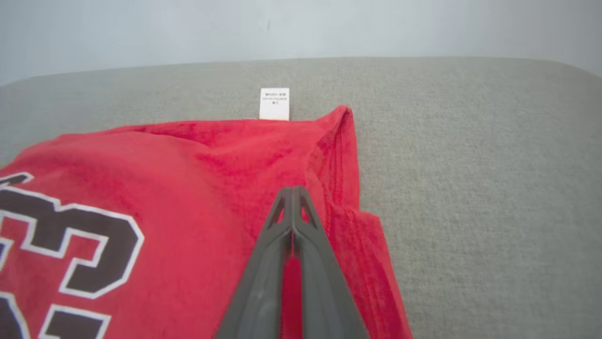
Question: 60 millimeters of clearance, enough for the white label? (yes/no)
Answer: Yes.

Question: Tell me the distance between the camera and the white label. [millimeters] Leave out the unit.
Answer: 209

